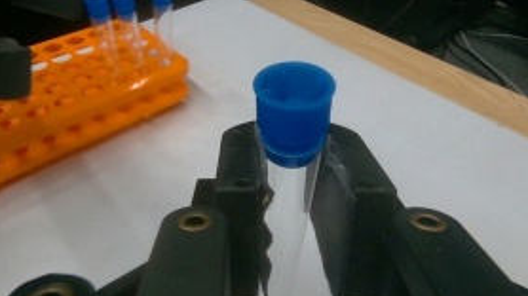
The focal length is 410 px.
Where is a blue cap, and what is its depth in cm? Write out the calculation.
Position in the image: (293, 84)
Opposite edges: (294, 61), (294, 166)
Span in pixels = 166 − 61 = 105 px
Actual span ≈ 1.9 cm
Distance from the camera = focal length × actual span / span in pixels = 410 × 1.9 / 105 = 7.4 cm
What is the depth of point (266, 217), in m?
0.08
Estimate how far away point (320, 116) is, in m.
0.07
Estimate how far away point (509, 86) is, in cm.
149.6
